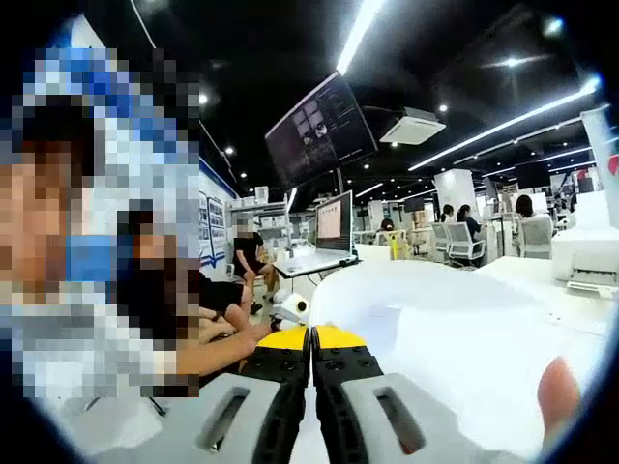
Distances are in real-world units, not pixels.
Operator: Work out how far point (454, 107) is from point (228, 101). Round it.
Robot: 3.5 m
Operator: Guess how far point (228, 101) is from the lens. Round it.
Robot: 2.1 m
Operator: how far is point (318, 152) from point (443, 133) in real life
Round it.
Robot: 4.0 m
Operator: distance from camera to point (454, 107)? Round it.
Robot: 2.3 m
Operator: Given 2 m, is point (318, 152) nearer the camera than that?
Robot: yes
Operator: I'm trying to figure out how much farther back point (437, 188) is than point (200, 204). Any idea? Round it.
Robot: 2.4 m
